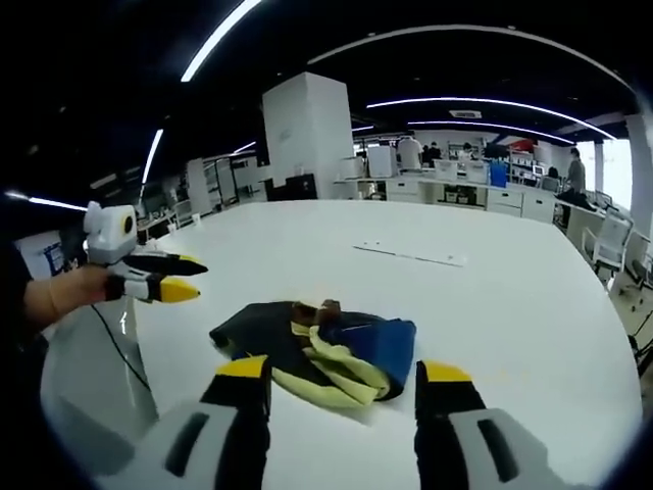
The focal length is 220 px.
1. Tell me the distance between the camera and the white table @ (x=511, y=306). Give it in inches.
roughly 11.0 inches
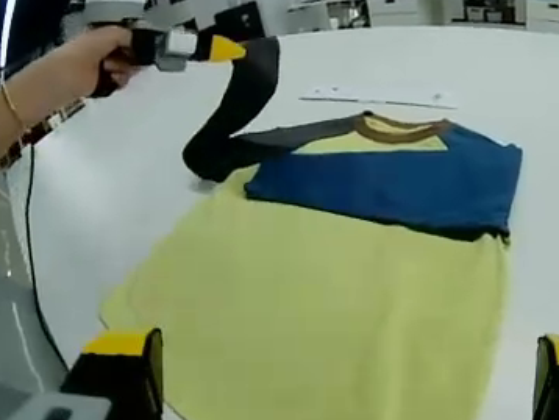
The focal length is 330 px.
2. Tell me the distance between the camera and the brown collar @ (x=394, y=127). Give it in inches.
roughly 16.6 inches
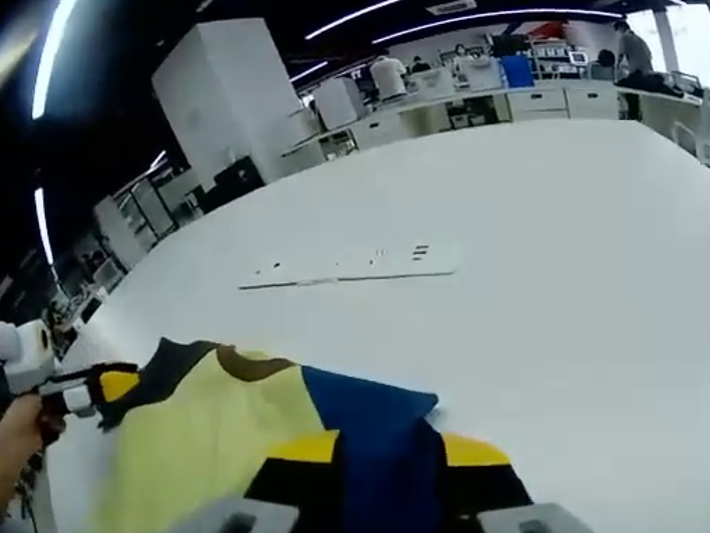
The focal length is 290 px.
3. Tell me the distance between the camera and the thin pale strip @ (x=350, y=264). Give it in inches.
roughly 12.3 inches
